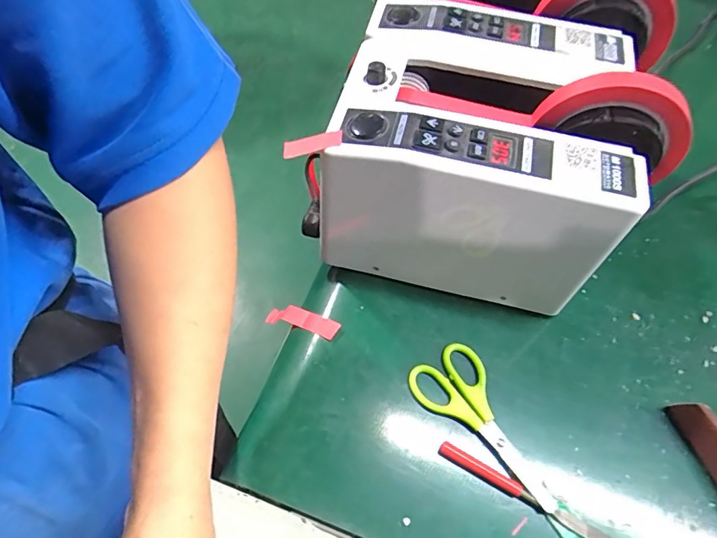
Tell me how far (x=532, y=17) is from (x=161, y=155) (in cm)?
31.8

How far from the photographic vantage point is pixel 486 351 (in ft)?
1.270

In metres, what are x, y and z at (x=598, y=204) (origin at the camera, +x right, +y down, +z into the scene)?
(0.147, -0.039, 0.291)

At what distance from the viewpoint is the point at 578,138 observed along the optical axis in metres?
0.314

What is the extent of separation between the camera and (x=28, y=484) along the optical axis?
25.0 cm

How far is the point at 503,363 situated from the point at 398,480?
12.4 cm

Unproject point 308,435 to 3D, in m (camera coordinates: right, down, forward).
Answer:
(-0.037, 0.123, 0.352)

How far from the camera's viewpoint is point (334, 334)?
39.2 cm

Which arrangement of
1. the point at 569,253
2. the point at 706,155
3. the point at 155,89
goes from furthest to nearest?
the point at 706,155 > the point at 569,253 > the point at 155,89

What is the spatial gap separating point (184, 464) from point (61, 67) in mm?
170

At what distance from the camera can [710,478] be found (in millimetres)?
344

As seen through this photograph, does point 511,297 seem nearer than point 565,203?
No

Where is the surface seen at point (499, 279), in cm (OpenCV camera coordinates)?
(10.9, 0.8, 36.9)

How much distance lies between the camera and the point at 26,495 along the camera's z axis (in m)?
0.249

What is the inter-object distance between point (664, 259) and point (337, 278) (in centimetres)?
31.0

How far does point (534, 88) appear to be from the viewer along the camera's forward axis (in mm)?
373

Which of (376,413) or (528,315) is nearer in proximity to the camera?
(376,413)

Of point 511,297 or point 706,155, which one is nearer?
point 511,297

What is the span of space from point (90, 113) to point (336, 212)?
0.185 metres

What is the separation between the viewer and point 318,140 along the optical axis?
312mm

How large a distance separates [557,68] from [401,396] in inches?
11.22

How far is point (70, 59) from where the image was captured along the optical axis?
0.184 m

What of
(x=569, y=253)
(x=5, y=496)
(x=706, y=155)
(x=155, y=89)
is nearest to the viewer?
(x=155, y=89)
